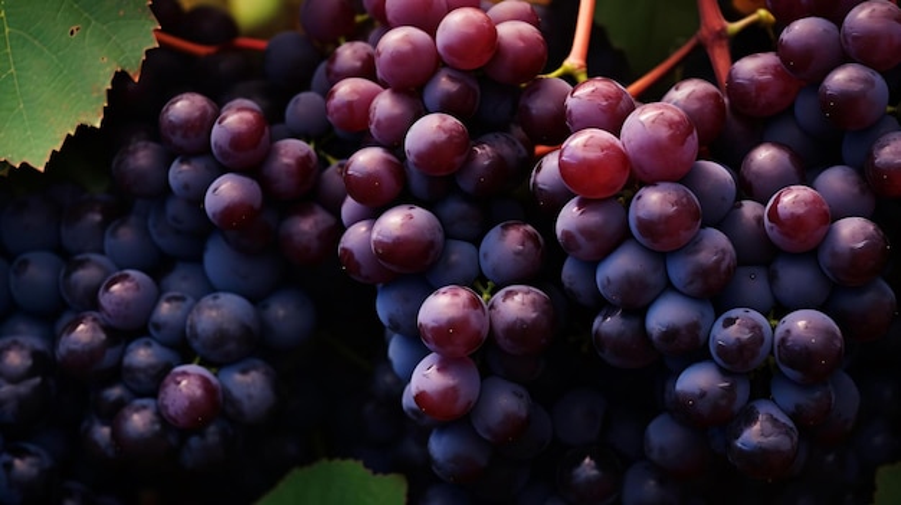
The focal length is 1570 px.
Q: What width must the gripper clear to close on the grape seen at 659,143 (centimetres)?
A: 1.9
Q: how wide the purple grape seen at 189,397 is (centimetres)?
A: 1.7
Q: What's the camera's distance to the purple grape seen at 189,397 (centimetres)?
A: 41.5
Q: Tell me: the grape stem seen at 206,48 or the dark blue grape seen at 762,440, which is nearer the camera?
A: dark blue grape
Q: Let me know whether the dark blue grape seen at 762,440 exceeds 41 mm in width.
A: no
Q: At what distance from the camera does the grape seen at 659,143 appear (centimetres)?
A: 36.5
